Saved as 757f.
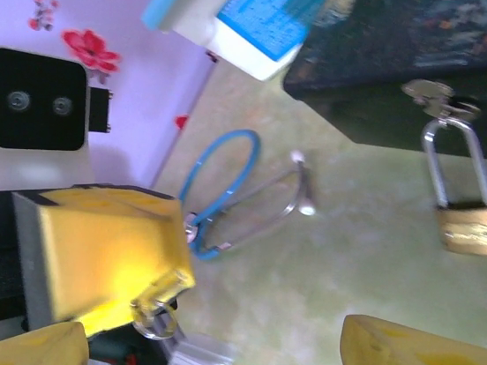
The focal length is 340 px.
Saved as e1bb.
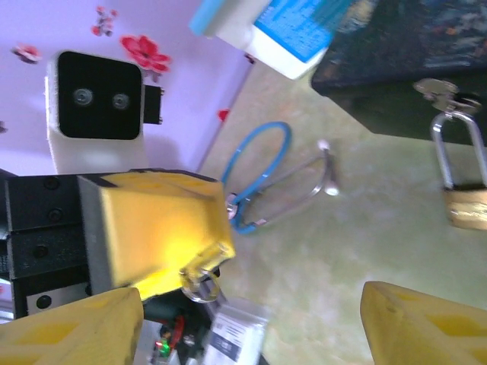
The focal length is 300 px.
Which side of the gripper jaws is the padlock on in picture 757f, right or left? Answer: right
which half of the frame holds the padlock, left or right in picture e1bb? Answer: right
